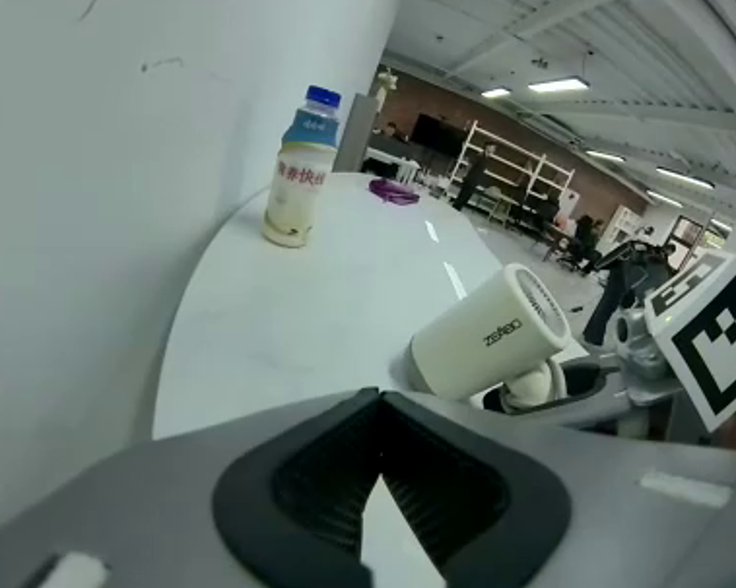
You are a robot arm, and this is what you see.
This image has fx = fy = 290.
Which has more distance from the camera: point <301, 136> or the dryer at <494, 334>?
Farther: point <301, 136>
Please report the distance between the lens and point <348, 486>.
Roughly 8.7 cm from the viewpoint.
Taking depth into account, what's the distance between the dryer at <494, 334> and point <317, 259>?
Estimated: 24.7 cm.
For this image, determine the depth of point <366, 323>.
It's about 30.6 cm away.
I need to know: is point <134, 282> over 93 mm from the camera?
yes
